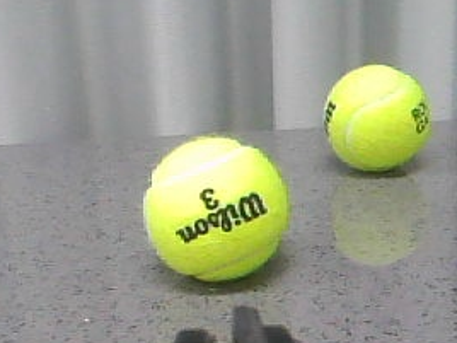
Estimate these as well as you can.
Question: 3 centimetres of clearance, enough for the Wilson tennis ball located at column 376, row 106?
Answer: no

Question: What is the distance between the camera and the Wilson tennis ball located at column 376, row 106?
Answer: about 51.0 centimetres

